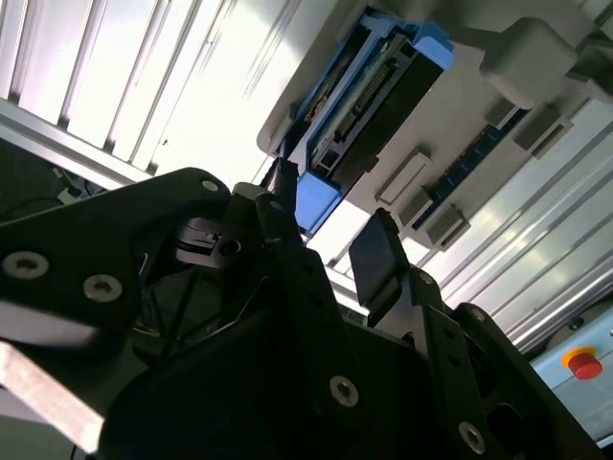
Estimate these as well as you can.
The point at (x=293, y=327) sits 72mm from the camera.
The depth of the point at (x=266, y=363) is 72mm.
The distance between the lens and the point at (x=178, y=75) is 304mm.
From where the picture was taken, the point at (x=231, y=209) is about 111mm away.
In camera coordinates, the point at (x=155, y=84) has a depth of 308mm.
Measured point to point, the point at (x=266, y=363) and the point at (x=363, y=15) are 236mm apart.
